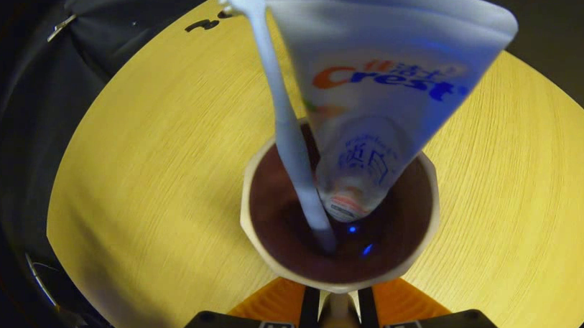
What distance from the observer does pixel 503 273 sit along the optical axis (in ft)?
0.46

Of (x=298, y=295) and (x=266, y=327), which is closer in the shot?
(x=266, y=327)

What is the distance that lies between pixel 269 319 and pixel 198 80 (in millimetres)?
306

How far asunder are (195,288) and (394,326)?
0.22 meters

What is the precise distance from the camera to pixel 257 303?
0.292 ft

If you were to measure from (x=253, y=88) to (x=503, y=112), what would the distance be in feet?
1.03

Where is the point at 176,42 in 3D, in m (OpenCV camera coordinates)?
(-0.222, -0.241, 0.324)

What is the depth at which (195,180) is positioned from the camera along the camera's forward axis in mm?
233

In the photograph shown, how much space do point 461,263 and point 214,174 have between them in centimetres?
26.6

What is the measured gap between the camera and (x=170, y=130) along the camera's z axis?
0.841 ft

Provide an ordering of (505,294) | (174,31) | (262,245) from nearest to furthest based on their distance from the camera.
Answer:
(262,245) < (505,294) < (174,31)

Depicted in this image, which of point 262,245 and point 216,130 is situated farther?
point 216,130

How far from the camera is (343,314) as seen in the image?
0.08 m

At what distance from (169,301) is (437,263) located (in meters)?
0.29

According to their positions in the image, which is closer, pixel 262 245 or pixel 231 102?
pixel 262 245

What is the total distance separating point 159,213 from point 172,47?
313mm

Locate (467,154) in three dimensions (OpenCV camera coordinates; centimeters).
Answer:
(17.9, -1.1, 18.8)

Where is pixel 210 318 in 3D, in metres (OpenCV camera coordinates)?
(-0.037, 0.069, 0.069)

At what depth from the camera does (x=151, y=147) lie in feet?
0.83

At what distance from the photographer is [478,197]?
17.3 centimetres

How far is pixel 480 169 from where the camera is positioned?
7.10 inches

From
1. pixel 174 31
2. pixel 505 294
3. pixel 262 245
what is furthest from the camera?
pixel 174 31

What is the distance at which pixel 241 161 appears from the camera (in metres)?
0.23
